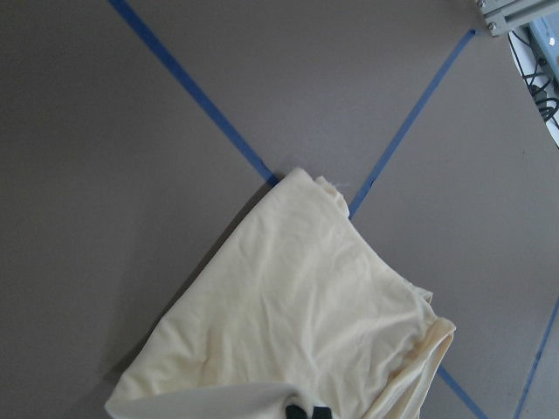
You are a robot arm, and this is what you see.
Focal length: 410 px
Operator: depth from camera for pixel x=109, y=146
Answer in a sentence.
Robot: From the viewpoint of this photo, pixel x=109, y=146 is 276 millimetres away.
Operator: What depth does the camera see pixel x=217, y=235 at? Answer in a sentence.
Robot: Measured from the camera, pixel x=217, y=235 is 316 millimetres away.
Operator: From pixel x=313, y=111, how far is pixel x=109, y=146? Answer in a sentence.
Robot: The straight-line distance between pixel x=313, y=111 and pixel x=109, y=146 is 180 millimetres.
